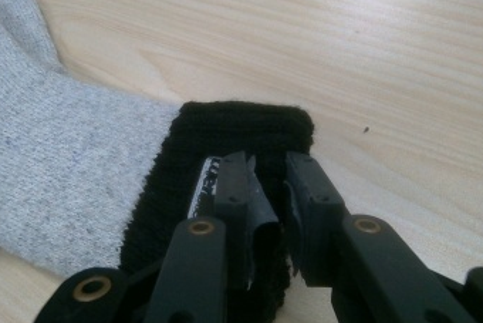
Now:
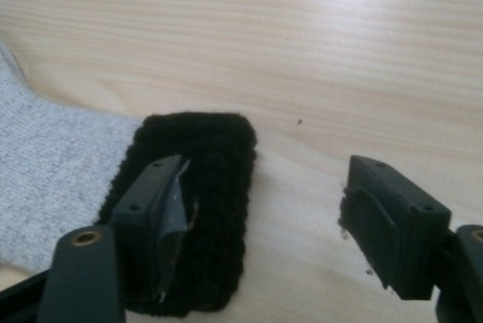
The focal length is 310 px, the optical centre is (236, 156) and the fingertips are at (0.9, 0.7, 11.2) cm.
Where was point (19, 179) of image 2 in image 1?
[34, 168]
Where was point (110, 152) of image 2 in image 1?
[141, 143]
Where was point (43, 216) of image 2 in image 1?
[66, 213]
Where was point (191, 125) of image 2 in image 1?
[243, 119]
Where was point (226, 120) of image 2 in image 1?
[287, 116]
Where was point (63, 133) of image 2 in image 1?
[84, 116]
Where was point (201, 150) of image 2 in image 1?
[257, 150]
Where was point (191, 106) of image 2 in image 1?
[241, 94]
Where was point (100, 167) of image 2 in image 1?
[130, 159]
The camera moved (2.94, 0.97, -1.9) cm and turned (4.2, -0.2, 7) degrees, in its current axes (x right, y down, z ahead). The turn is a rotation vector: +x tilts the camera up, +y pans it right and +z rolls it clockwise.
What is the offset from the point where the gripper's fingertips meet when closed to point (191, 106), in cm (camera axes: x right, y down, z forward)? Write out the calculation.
Match in image 1: (241, 94)
Lens distortion: small
Without the rotation = (241, 94) rotated by (-4.2, 0.2, -7) degrees = (236, 117)
Disparity in x = 236 - 191 = 45 px
Pixels from centre = 236 - 236 = 0 px
Depth = (focal length * move right - pixels from centre * move ahead) / disparity = (310 * 2.94 - 0 * (-1.9)) / 45 = (911.4 - 0) / 45 = 911.4 / 45 = 20.3 cm
Right of the camera = (x - centre x) * depth / focal length = (191 - 236) * 20.3 / 310 = -2.9 cm
Down from the camera = (y - centre y) * depth / focal length = (106 - 156) * 20.3 / 310 = -3.3 cm
From the fingertips = (right, down, depth) - fingertips = (-2.9, -3.3, 20.3) - (0.9, 0.7, 11.2) = (-3.8, -4.0, 9.1) cm
Between the fingers? no
